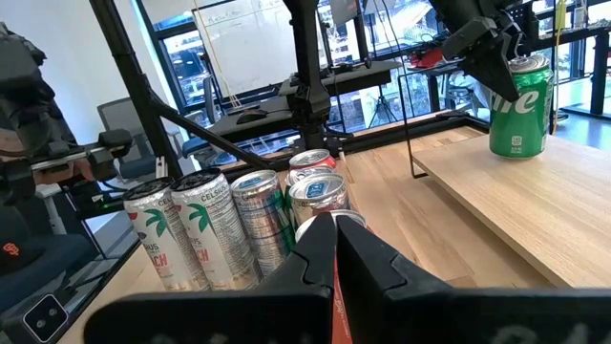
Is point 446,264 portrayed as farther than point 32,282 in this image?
No

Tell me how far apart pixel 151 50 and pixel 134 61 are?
3359 mm

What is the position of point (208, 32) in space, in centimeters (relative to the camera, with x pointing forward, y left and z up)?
(335.0, 112.5, 151.7)

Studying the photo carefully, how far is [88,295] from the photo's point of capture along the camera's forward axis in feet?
1.473

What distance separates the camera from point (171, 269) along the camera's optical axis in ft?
1.088

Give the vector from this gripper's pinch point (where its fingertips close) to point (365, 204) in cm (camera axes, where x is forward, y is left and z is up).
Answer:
(40.8, -7.9, -3.5)

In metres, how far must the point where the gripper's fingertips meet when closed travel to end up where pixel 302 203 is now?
0.174

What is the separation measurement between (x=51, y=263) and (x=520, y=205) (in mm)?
1813

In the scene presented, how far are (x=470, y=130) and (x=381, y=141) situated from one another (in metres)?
0.204

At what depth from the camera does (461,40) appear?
35.4 centimetres

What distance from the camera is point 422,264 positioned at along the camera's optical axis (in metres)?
0.352

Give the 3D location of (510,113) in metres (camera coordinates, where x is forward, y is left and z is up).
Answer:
(0.401, -0.260, 0.077)

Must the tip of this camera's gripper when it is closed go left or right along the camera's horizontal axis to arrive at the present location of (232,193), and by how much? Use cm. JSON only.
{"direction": "left", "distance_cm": 9.6}

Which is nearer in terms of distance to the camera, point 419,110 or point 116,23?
point 116,23

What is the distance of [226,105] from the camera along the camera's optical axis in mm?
3575

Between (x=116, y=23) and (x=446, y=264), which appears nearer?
(x=446, y=264)

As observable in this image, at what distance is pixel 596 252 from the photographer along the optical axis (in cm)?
24.9

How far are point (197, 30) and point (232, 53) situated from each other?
47.9 centimetres

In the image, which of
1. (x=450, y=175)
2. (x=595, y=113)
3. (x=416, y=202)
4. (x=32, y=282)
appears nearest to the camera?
(x=450, y=175)

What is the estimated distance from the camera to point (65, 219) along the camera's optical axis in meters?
1.685

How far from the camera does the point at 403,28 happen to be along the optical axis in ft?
10.874

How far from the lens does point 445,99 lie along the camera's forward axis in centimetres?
314.0

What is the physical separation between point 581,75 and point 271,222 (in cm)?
434.9

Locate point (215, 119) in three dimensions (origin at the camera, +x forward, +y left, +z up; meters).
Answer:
(3.459, 1.081, 0.586)

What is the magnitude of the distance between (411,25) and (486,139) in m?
3.262

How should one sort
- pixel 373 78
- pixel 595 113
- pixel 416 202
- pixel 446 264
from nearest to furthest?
pixel 446 264 < pixel 416 202 < pixel 373 78 < pixel 595 113

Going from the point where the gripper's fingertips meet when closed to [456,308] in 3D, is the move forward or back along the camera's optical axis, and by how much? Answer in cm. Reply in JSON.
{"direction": "back", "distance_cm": 7.4}
